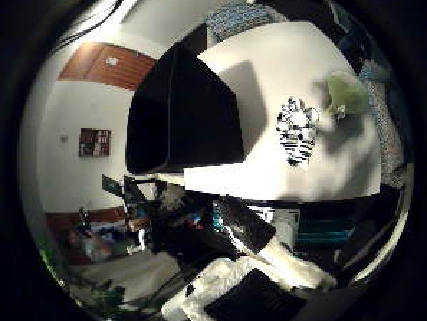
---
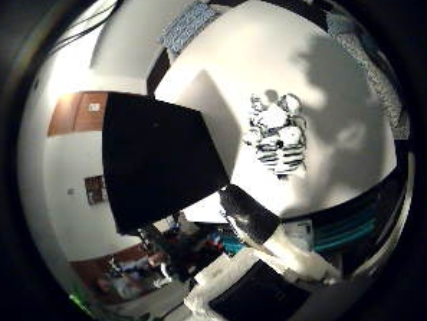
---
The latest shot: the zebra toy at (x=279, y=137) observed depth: 15.6 centimetres
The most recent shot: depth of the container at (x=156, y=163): 18.2 centimetres
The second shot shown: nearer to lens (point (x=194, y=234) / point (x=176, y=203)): point (x=176, y=203)
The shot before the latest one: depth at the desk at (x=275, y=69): 27.6 centimetres
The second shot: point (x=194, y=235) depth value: 80.8 centimetres
